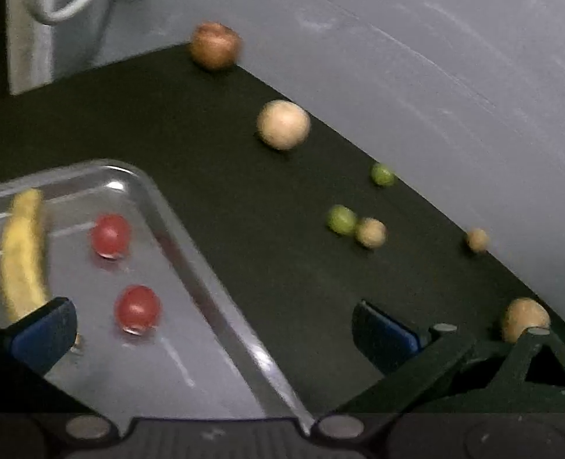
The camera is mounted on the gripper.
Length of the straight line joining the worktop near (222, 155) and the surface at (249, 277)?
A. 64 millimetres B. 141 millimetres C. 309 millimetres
B
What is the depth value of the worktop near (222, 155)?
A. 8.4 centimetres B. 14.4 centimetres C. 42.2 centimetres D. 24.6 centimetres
C
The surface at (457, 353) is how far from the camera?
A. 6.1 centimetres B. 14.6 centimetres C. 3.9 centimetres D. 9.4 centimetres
D
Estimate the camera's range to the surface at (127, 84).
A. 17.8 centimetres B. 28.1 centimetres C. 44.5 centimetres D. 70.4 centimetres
C
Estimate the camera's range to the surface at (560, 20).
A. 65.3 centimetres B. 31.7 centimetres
B
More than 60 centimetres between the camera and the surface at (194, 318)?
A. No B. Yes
A
